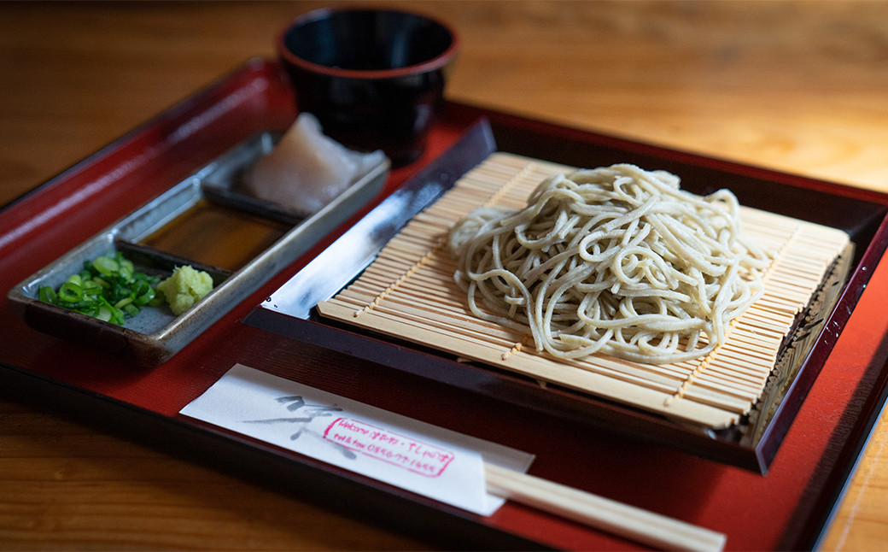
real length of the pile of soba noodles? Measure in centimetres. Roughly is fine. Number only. 13
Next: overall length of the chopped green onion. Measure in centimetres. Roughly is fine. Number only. 5
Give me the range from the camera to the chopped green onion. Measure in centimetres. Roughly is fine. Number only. 52
